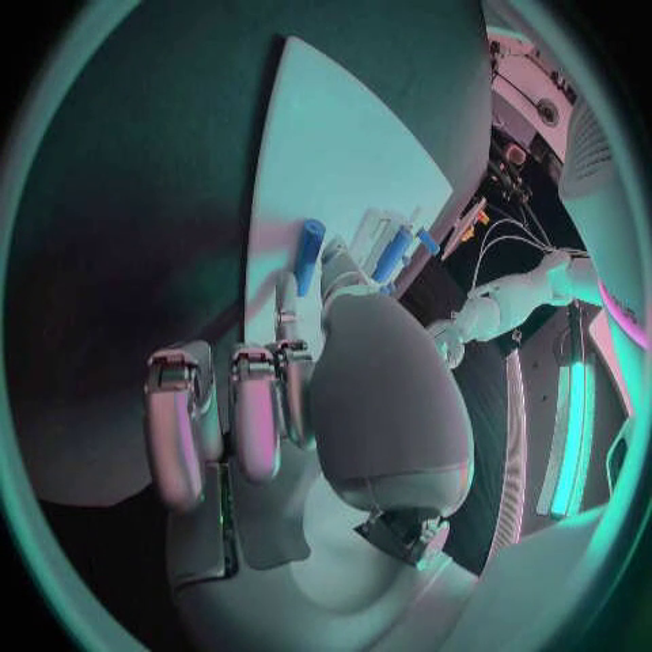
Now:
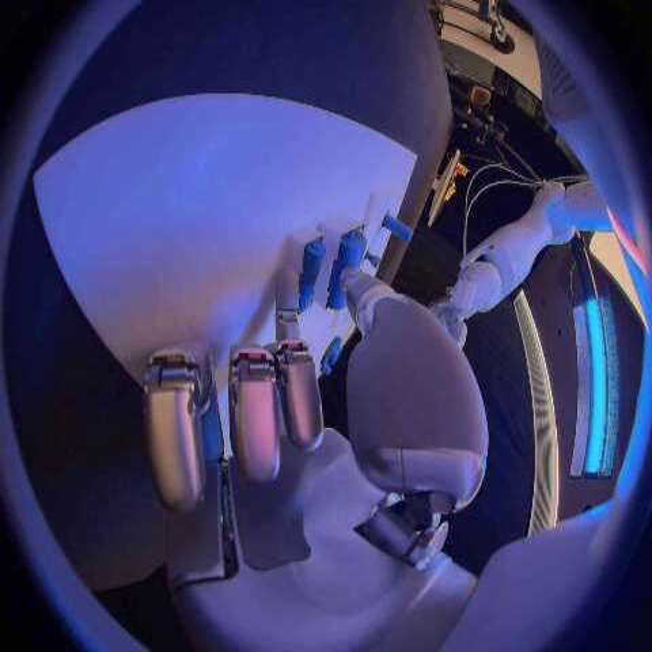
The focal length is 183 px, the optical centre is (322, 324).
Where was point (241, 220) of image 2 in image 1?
[358, 176]
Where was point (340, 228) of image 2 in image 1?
[400, 218]
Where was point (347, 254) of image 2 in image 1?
[402, 237]
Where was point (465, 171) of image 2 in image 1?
[486, 220]
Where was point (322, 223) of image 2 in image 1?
[389, 209]
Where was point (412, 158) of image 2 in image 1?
[448, 189]
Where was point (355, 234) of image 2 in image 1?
[408, 226]
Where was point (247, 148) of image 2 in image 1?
[378, 135]
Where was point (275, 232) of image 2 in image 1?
[367, 198]
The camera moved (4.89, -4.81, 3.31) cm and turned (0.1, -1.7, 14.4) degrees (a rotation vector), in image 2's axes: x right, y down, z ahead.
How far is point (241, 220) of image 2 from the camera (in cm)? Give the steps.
Same point in image 1: (358, 176)
Lens distortion: too large to triangulate
Depth by eye ≈ 8.3 cm
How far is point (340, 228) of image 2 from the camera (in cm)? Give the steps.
Same point in image 1: (400, 218)
Lens distortion: too large to triangulate
Depth by eye ≈ 13.6 cm
